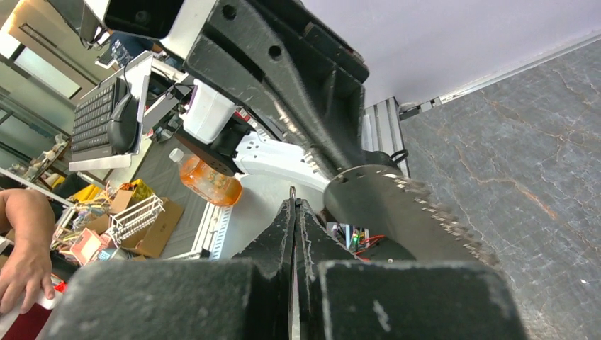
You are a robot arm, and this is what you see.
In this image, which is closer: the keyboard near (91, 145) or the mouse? mouse
